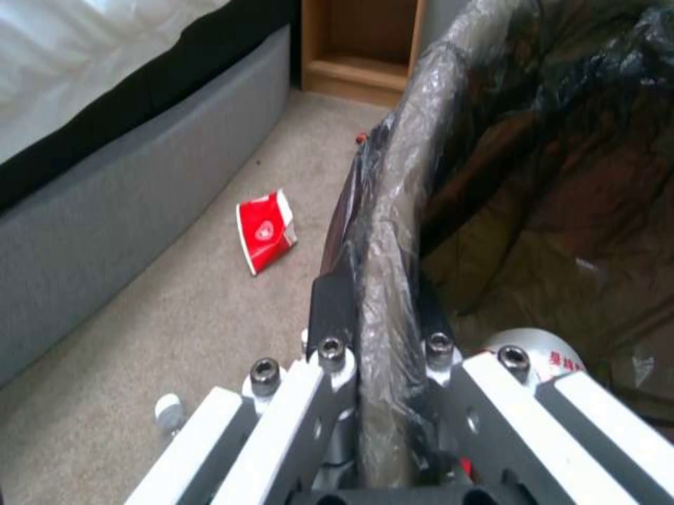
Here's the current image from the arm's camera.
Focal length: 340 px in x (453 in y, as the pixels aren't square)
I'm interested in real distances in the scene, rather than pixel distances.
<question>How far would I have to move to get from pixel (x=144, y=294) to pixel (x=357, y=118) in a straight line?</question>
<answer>~29.0 in</answer>
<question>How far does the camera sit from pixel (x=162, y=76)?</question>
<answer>~22.2 in</answer>
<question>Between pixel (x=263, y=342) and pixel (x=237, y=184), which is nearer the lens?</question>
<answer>pixel (x=263, y=342)</answer>
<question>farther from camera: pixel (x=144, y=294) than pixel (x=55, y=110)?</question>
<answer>yes</answer>
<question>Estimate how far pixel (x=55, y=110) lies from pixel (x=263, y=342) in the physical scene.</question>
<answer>~13.3 in</answer>
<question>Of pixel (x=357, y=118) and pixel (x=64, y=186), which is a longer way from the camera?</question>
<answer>pixel (x=357, y=118)</answer>
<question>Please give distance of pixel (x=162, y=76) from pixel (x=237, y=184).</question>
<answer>~10.1 in</answer>
